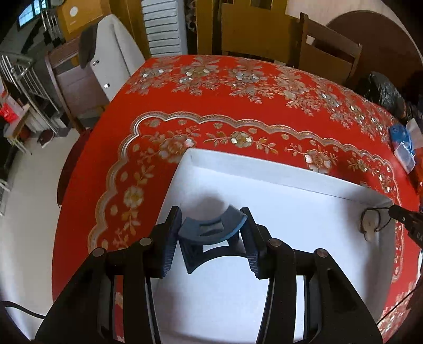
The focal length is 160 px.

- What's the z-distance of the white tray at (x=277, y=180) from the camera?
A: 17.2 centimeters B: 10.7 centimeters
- A
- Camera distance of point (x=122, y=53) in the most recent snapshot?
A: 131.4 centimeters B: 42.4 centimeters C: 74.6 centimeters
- B
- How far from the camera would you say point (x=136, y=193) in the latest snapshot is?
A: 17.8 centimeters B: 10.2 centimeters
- A
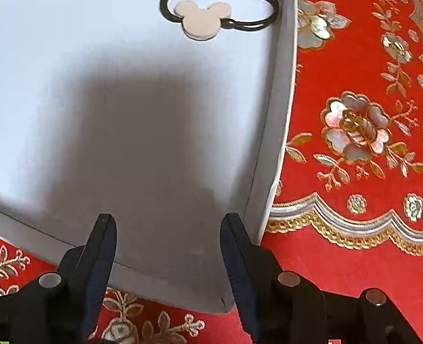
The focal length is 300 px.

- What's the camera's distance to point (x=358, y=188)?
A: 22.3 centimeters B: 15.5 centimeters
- B
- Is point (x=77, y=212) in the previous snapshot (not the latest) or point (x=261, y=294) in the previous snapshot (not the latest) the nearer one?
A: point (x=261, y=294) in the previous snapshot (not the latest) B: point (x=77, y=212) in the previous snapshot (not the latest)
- A
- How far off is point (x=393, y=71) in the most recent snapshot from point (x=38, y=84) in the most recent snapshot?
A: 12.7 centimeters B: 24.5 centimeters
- B
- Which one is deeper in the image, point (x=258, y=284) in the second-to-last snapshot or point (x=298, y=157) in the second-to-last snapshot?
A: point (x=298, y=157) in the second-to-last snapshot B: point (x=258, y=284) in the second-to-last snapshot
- A
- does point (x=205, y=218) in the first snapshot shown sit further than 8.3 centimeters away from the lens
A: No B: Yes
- B
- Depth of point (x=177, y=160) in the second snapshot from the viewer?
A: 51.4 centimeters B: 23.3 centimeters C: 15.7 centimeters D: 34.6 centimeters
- C
